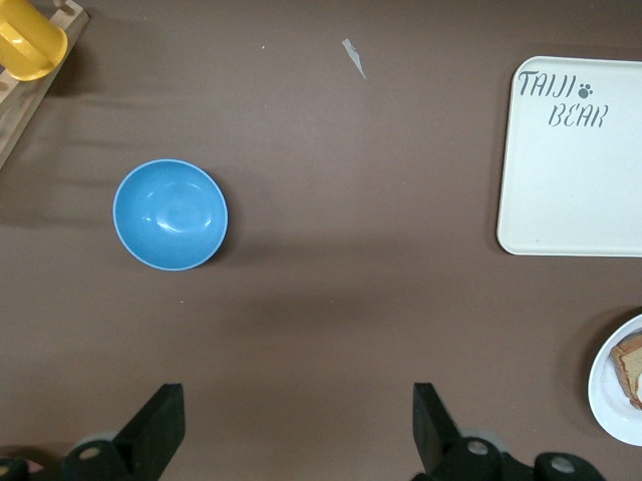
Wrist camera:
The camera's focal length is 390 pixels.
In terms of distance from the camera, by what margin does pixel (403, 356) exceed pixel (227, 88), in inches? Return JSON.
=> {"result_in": 3.0}
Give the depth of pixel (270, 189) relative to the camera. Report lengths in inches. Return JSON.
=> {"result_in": 20.4}
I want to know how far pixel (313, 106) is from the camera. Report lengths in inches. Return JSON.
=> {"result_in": 19.8}
